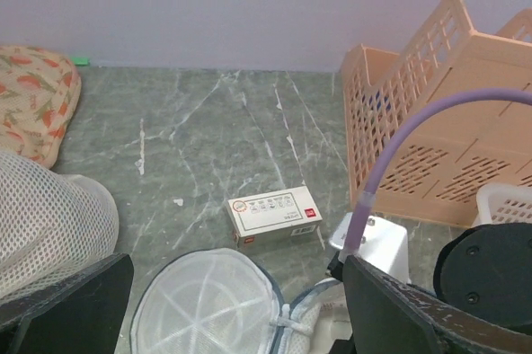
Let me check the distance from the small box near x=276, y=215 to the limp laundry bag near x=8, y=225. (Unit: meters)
The distance from the small box near x=276, y=215 to the limp laundry bag near x=8, y=225 is 0.282 meters.

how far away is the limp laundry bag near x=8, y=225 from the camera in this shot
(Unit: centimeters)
From where the picture was taken, the limp laundry bag near x=8, y=225 is about 32.3 centimeters away.

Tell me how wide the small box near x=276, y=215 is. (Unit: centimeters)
The width of the small box near x=276, y=215 is 6.0 centimeters.

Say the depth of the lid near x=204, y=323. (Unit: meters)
The distance between the lens and the lid near x=204, y=323 is 0.378 meters.

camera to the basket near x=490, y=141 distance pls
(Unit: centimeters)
From the lens, the basket near x=490, y=141 is about 42.3 centimeters away.

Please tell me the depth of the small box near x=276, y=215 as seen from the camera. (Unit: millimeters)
The estimated depth of the small box near x=276, y=215 from the camera is 480 millimeters.

